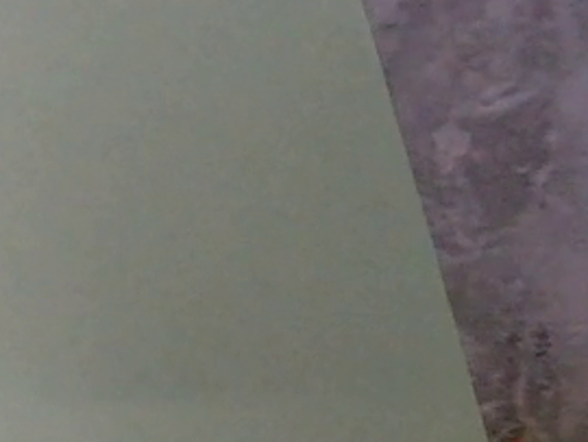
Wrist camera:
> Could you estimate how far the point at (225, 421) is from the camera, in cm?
~9.9 cm
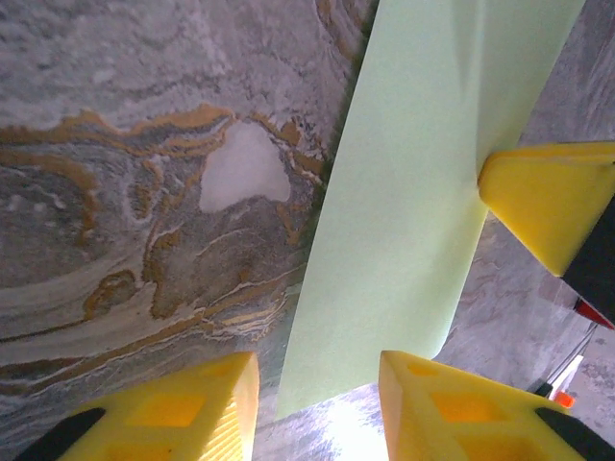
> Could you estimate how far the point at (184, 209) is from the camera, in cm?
~7.1 cm
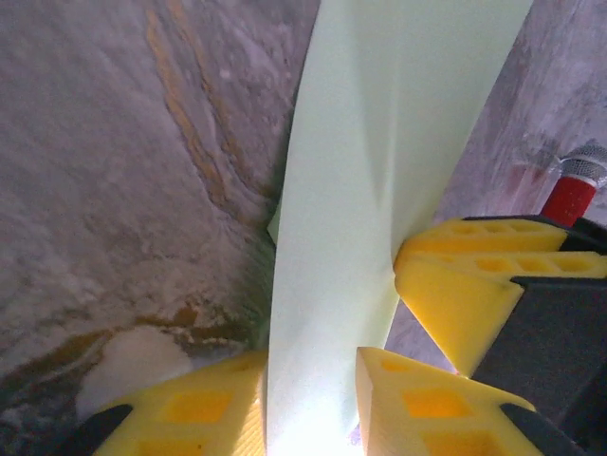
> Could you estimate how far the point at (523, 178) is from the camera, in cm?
~28.8 cm
